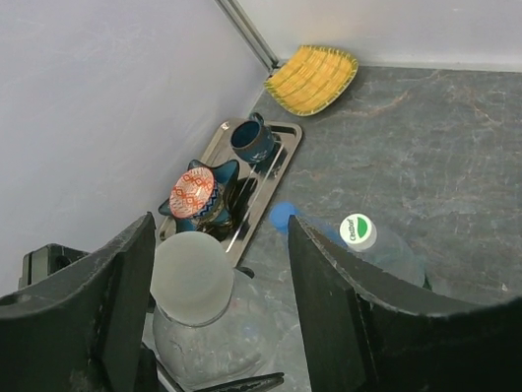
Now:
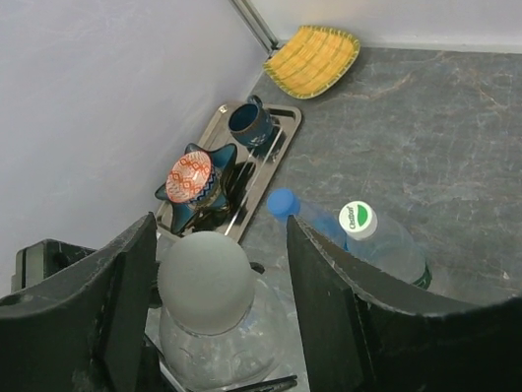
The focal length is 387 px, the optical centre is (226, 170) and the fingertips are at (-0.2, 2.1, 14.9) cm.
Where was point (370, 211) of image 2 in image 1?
[370, 223]
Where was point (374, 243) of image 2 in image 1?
[374, 256]
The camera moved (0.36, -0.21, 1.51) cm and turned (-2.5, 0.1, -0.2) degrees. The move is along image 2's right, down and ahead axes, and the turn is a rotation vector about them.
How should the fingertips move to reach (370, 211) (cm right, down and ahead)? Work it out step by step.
In image 1: (370, 223)
Lens distortion: small
Without the rotation = (370, 223) rotated by (2.5, -0.1, 0.2) degrees = (368, 206)
Shift in y = 206 - 211 = -5 px, too small to triangulate
Depth by eye ≈ 34.6 cm
Right of the camera = (x - centre x) × depth / focal length = (370 - 226) × 34.6 / 387 = 12.9 cm
Down from the camera = (y - centre y) × depth / focal length = (211 - 170) × 34.6 / 387 = 3.7 cm
From the fingertips = (right, down, depth) - fingertips = (12.9, 3.7, 34.6) - (-0.2, 2.1, 14.9) = (13.1, 1.6, 19.7) cm
Would closing now pinch that exact spot? no
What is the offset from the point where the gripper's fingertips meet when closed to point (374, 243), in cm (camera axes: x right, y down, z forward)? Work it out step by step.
In image 1: (374, 256)
Lens distortion: small
Without the rotation = (374, 256) rotated by (2.5, -0.1, 0.2) degrees = (372, 239)
Shift in y = 239 - 243 = -4 px, too small to triangulate
Depth by eye ≈ 36.9 cm
Right of the camera ≈ 14.2 cm
Down from the camera ≈ 7.1 cm
From the fingertips = (right, down, depth) - fingertips = (14.2, 7.1, 36.9) - (-0.2, 2.1, 14.9) = (14.4, 5.0, 22.0) cm
Would closing now pinch that exact spot? no
